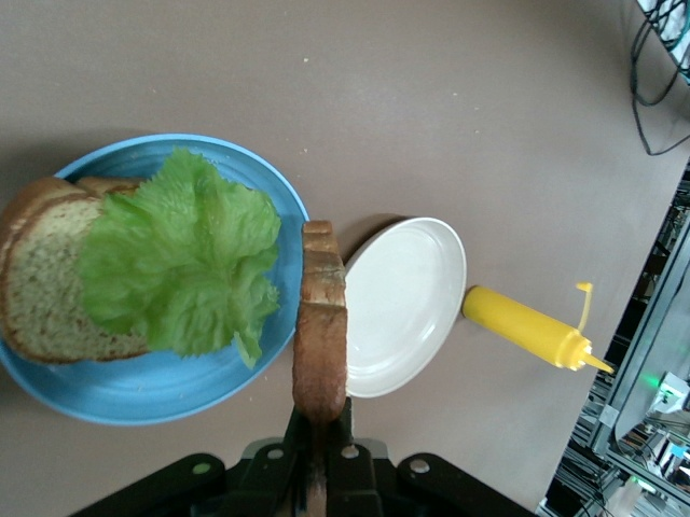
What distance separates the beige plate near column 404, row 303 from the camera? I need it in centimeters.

~48 centimeters.

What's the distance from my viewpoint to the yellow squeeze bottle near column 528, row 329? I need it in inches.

~20 inches.

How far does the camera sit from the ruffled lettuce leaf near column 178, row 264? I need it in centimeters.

~24 centimeters.

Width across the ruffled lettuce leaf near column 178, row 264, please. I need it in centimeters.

~12 centimeters.

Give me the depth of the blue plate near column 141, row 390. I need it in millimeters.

~300 millimeters.

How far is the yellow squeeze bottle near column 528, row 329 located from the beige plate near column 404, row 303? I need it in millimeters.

~158 millimeters.

